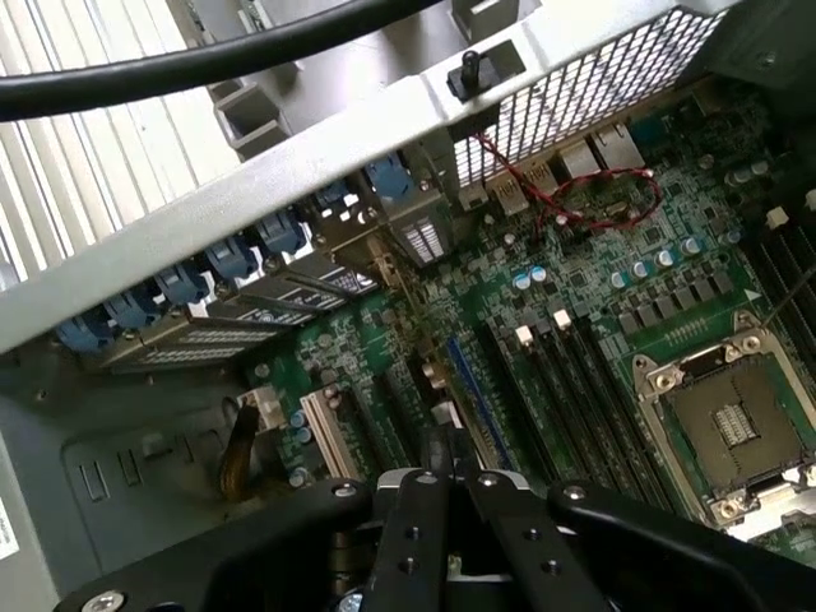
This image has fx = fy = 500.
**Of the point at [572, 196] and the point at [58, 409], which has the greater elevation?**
The point at [58, 409].

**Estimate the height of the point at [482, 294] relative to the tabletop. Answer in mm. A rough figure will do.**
15 millimeters.

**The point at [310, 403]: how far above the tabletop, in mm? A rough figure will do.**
28 millimeters.

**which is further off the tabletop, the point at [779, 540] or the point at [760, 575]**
The point at [760, 575].

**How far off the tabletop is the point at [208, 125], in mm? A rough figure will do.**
0 millimeters.

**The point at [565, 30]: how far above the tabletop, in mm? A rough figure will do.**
166 millimeters.

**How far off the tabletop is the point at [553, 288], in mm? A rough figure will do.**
16 millimeters.

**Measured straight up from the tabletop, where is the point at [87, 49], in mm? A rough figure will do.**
0 millimeters.

